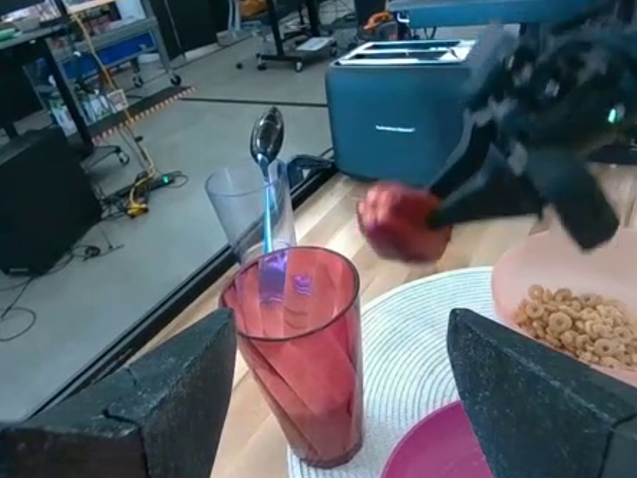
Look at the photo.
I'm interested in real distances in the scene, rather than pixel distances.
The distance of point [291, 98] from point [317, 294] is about 399.0 cm.
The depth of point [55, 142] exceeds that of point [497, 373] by 236.0 cm.
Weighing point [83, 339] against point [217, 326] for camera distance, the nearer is point [217, 326].
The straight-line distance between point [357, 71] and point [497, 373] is 58.7 cm.
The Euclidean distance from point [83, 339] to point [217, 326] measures 205.4 cm.
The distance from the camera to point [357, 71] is 61.8 cm.
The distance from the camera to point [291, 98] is 410.5 cm.
